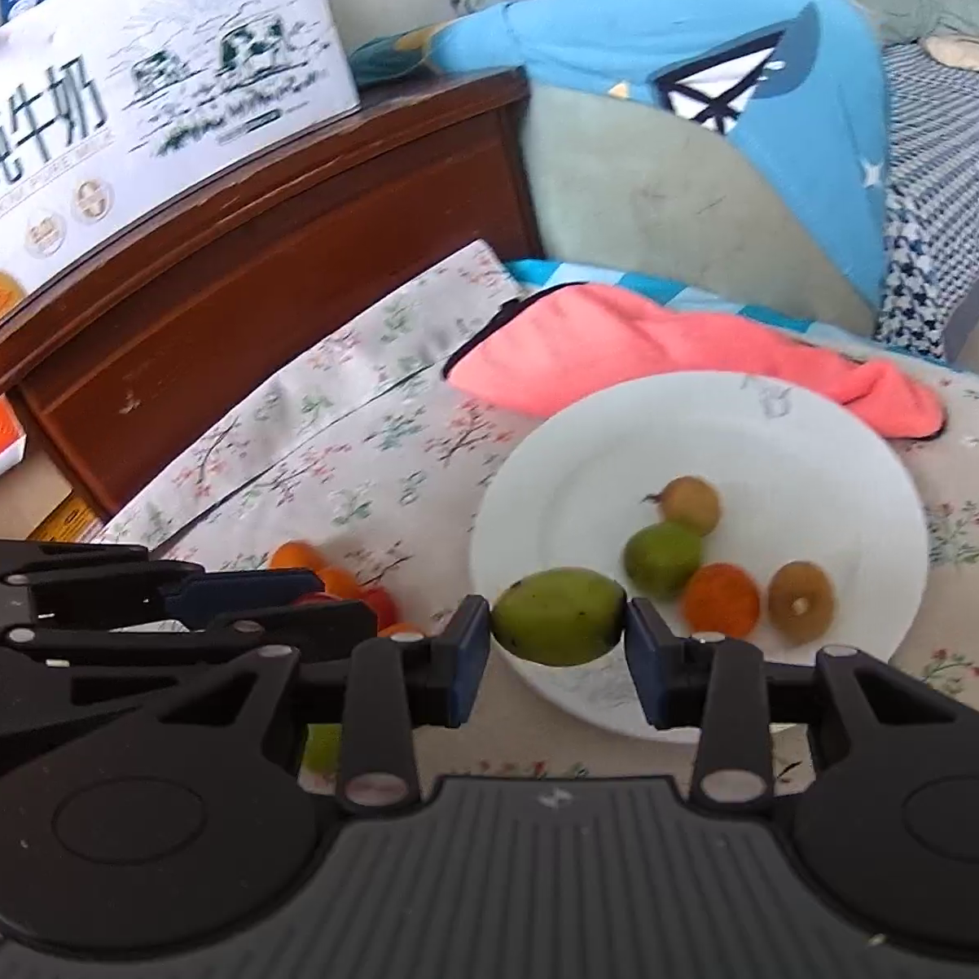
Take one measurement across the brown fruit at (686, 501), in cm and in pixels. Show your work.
Physical span ≈ 2.7 cm
Edges: (670, 482), (711, 531)
Span in the image = √((711 - 670)² + (531 - 482)²) = 64 px
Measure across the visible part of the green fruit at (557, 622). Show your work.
Physical span ≈ 2.4 cm
Edges: (553, 667), (563, 566)
Span in the image = √((563 - 553)² + (667 - 566)²) = 101 px
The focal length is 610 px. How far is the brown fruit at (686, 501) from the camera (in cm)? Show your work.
Distance = focal length × physical span / span in the image = 610 × 2.7 / 64 = 25.7 cm
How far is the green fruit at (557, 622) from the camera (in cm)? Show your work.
Distance = focal length × physical span / span in the image = 610 × 2.4 / 101 = 14.5 cm
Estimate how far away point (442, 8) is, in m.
0.673
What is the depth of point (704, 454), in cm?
29.9
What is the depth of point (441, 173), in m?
0.447
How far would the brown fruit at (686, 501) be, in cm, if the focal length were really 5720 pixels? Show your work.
Distance = focal length × physical span / span in the image = 5720 × 2.7 / 64 = 241.3 cm
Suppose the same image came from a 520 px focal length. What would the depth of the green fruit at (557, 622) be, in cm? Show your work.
Distance = focal length × physical span / span in the image = 520 × 2.4 / 101 = 12.4 cm
